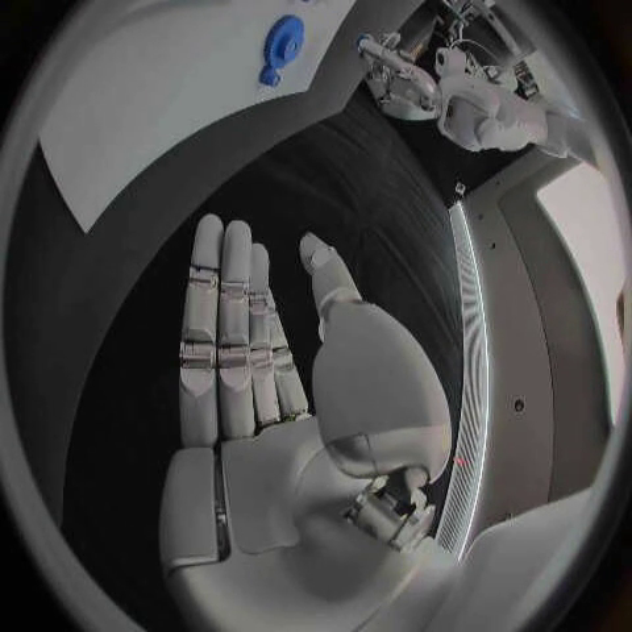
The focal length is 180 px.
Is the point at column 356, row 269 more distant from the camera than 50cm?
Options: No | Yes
Yes

